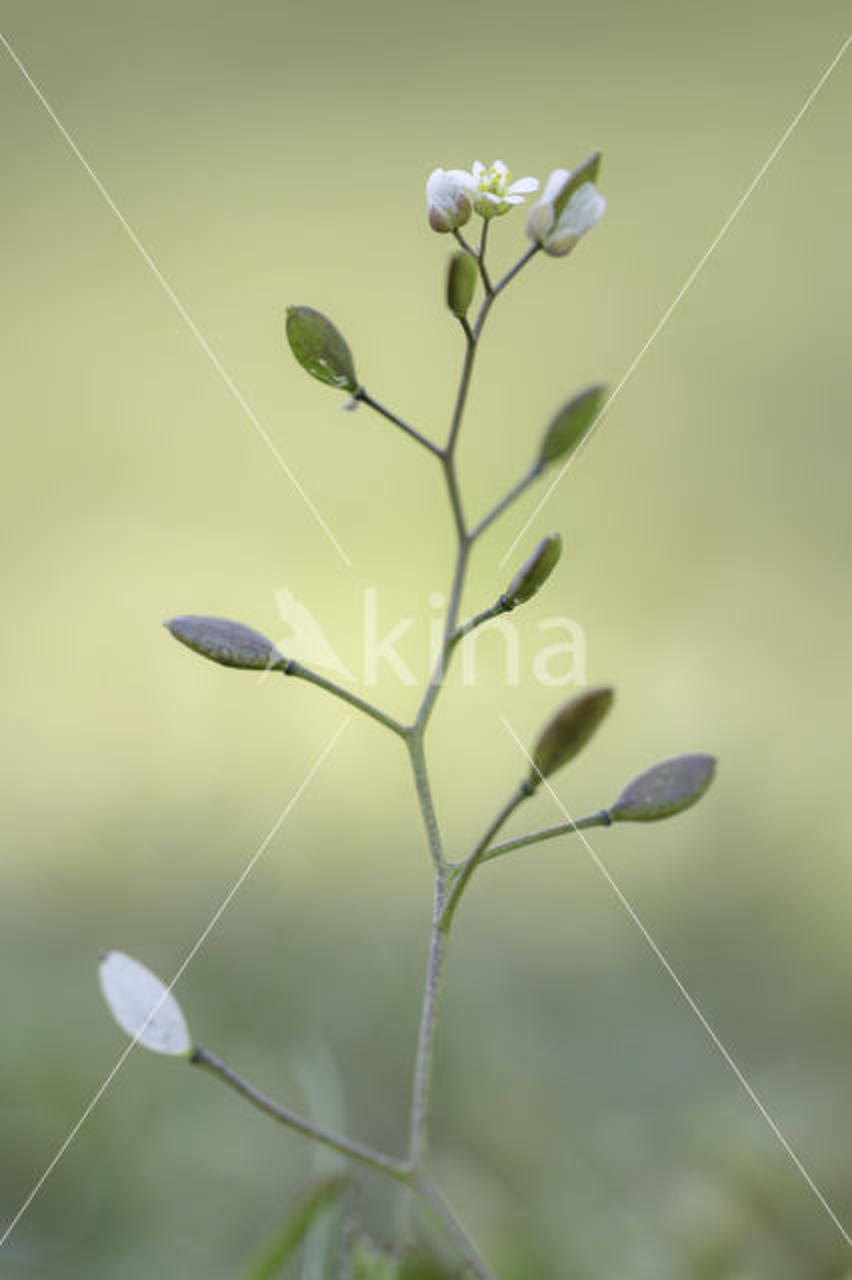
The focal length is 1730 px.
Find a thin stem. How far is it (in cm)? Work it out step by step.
Location: (417, 757)
Endpoints: (481, 245), (481, 1277)
Span in the image = 1277 - 245 = 1032 px
True span ≈ 5.5 cm
Depth = focal length · true span / span in the image = 1730 · 5.5 / 1032 = 9.2 cm
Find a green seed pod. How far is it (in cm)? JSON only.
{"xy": [227, 643], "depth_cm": 9.2}
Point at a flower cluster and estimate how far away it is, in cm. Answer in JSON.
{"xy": [503, 195], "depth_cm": 9.9}
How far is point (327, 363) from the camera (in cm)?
9.5
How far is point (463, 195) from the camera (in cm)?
9.8
